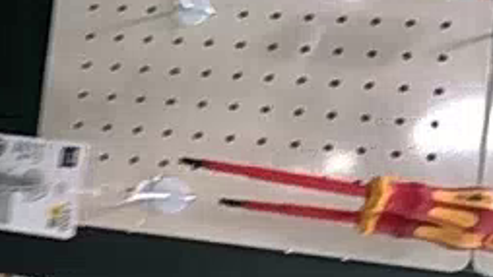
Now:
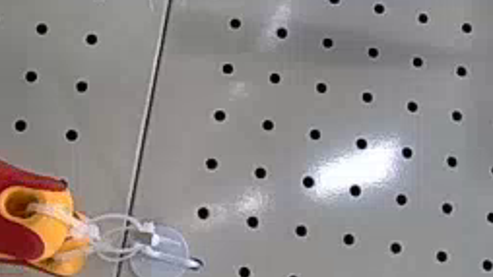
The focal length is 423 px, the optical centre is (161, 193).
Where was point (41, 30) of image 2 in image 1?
[403, 88]
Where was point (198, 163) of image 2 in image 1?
out of view
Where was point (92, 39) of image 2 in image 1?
[439, 91]
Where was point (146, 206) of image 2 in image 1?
hidden
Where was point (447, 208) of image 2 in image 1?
out of view
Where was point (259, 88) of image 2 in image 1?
out of view
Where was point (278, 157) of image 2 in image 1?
out of view
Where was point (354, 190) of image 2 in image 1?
out of view
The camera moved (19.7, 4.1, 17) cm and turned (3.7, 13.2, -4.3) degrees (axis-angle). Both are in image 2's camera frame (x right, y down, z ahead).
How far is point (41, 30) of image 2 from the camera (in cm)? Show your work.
Same point in image 1: (403, 88)
Lens distortion: small
Corrected for the turn = (403, 88) rotated by (-3.7, -13.2, 4.3) degrees = (290, 138)
Parallax in x = 290 - 41 = 249 px
Pixels from centre = 290 - 161 = 129 px
Depth = (focal length · move right - pixels from centre · move ahead) / parallax = (423 · 19.7 - 129 · 17) / 249 = (8333.1 - 2193) / 249 = 6140.1 / 249 = 24.7 cm
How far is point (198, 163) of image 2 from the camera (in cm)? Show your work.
Same point in image 1: out of view, so can't triangulate
Depth ≈ 24.5 cm
